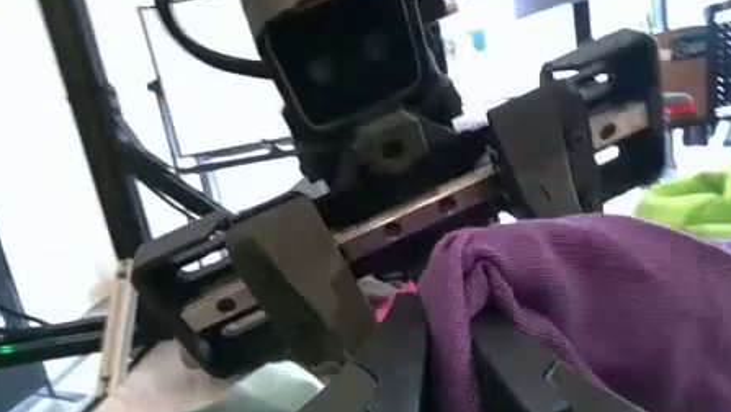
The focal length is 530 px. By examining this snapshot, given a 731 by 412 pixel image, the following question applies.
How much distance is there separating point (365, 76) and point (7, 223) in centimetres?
244.2

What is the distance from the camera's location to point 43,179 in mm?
2357

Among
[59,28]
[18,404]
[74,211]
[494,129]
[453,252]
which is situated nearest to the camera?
[453,252]

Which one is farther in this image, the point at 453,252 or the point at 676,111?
the point at 676,111

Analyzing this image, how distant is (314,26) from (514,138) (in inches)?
2.75

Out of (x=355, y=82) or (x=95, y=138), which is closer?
(x=355, y=82)

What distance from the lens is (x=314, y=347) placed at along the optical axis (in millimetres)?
165

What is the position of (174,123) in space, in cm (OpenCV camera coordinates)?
(-82.8, -35.8, 234.8)

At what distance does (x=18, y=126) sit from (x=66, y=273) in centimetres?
67.0

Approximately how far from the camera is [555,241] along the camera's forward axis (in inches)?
4.05

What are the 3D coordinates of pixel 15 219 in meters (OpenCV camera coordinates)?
(-1.422, 0.058, 2.202)

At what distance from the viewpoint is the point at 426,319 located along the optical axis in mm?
90

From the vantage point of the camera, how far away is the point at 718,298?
104 mm

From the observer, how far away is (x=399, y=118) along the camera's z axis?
176 millimetres

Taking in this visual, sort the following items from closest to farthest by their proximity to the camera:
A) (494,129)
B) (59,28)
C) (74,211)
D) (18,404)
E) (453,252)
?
(453,252) < (494,129) < (59,28) < (18,404) < (74,211)

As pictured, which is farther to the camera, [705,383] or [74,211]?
[74,211]

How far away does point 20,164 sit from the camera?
2.239m

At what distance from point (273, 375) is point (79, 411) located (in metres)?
0.274

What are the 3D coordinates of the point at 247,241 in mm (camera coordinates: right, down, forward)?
(-34, 10, 157)

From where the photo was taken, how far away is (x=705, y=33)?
6.830ft

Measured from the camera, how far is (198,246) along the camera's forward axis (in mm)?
175

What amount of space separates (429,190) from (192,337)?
0.096 m

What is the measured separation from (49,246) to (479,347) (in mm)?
2678
